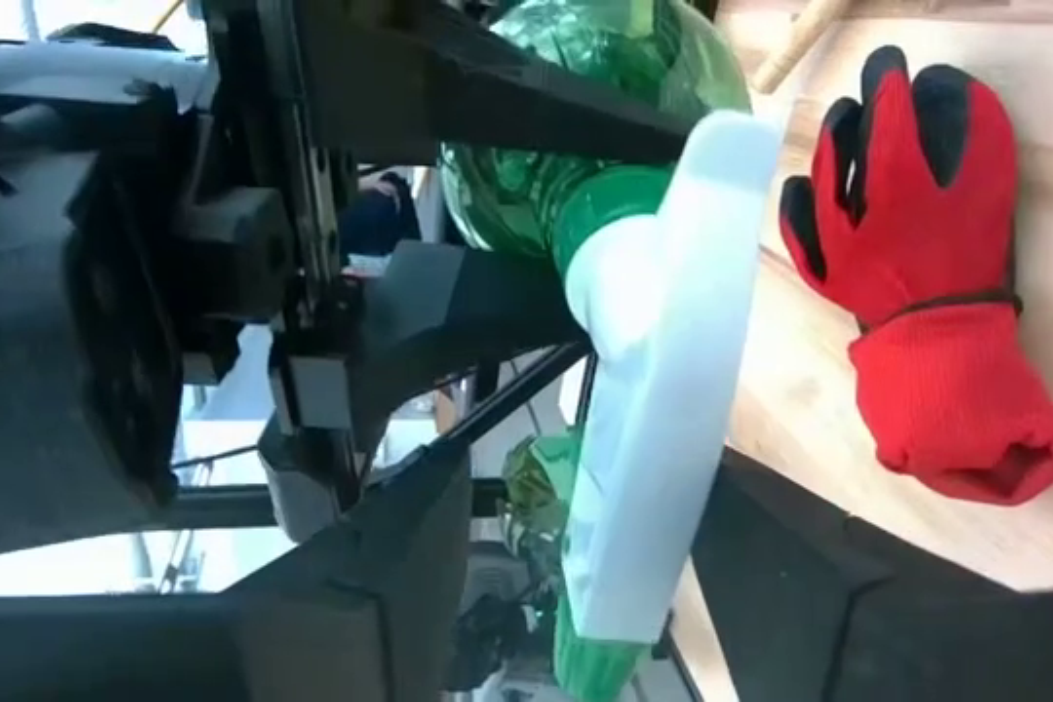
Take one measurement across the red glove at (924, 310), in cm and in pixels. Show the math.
True size ≈ 19.2 cm
Edges: (870, 54), (965, 499)
Apparent size = sqrt((965 - 870)^2 + (499 - 54)^2) = 455 px
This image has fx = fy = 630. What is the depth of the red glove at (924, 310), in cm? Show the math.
Depth = focal length * true size / apparent size = 630 * 19.2 / 455 = 26.6 cm
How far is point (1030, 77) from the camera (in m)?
0.252
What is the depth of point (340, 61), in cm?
10.2
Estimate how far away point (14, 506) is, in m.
0.085
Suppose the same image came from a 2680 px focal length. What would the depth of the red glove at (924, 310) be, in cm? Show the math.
Depth = focal length * true size / apparent size = 2680 * 19.2 / 455 = 113.1 cm
